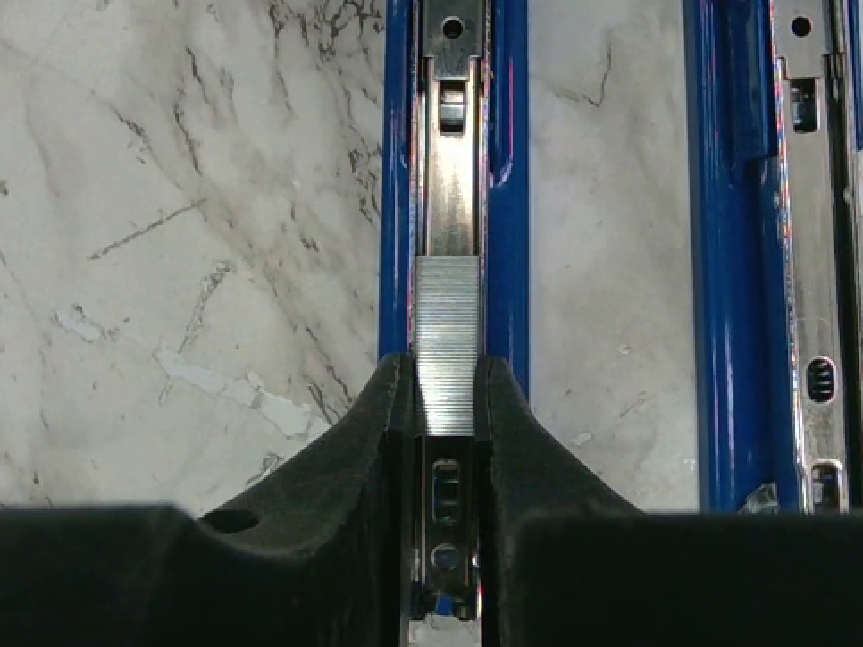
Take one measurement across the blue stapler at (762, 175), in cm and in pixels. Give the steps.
Actual size ≈ 3.4 cm
Edges: (691, 178), (853, 173)
Apparent size = √((853 − 691)² + (178 − 173)²) = 162 px
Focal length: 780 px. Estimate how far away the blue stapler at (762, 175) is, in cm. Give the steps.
Depth = focal length × actual size / apparent size = 780 × 3.4 / 162 = 16.4 cm
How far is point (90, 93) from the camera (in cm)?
18.4
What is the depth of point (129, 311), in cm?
18.7
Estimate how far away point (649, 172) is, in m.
0.182
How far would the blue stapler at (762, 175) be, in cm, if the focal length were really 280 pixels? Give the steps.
Depth = focal length × actual size / apparent size = 280 × 3.4 / 162 = 5.9 cm
